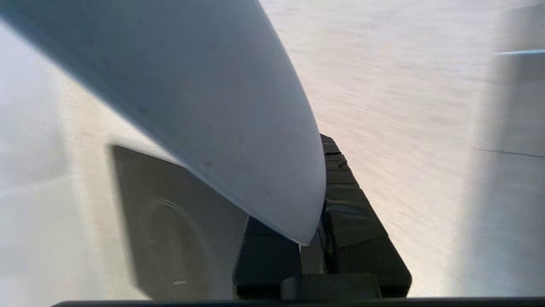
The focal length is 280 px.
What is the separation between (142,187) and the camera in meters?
0.48

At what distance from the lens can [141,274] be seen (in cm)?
59.2

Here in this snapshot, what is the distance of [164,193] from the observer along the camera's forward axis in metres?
0.45

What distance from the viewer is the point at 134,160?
0.47m

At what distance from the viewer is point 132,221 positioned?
0.55 metres

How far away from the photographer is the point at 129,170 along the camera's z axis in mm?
490

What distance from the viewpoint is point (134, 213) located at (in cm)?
53.1

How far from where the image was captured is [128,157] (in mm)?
478
